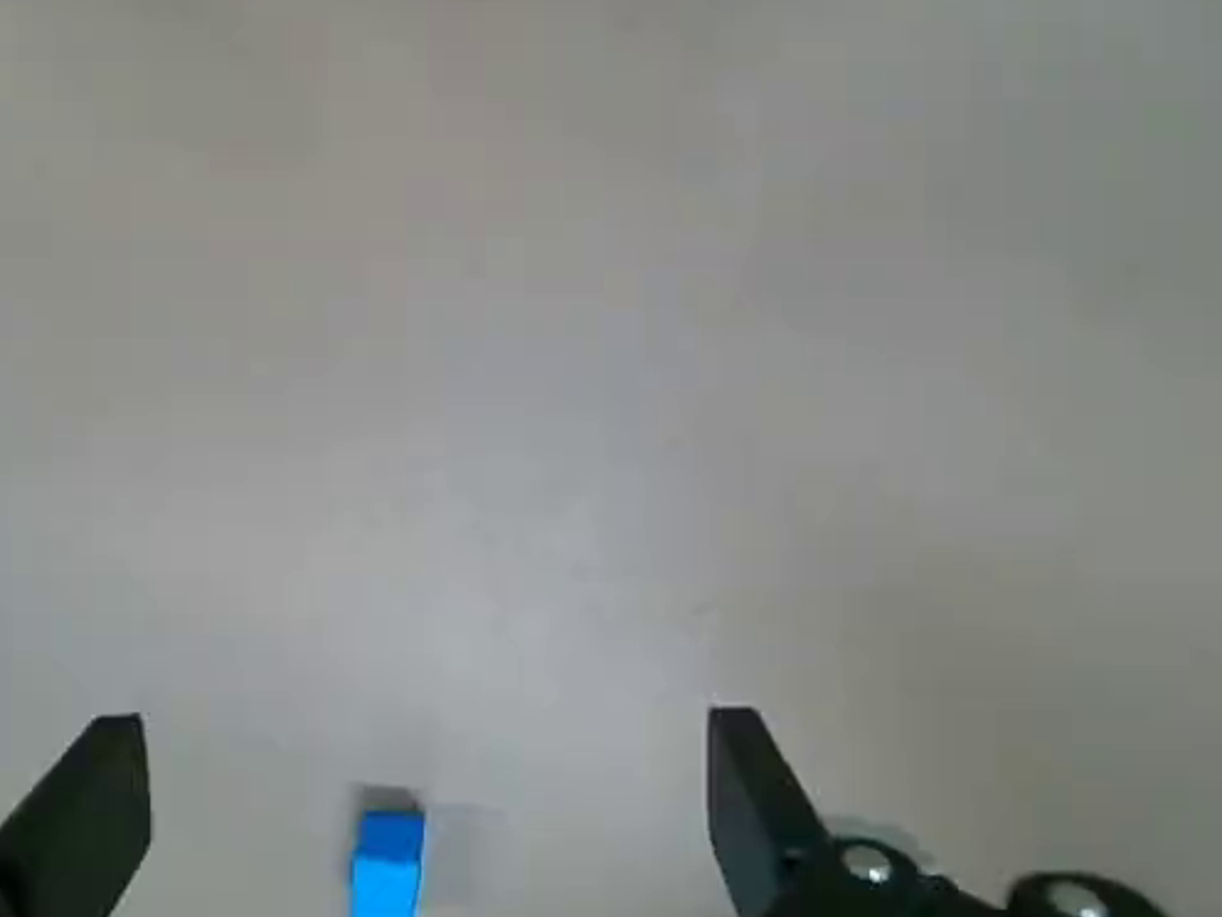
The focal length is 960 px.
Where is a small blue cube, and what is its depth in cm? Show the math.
Location: (383, 900)
Edges: (354, 883), (420, 887)
Size in the image = √((420 - 354)² + (887 - 883)²) = 66 px
Physical size ≈ 2.0 cm
Distance = focal length · physical size / size in the image = 960 · 2.0 / 66 = 29.1 cm
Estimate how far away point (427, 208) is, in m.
0.24
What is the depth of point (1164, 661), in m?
0.28
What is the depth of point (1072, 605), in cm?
27.6
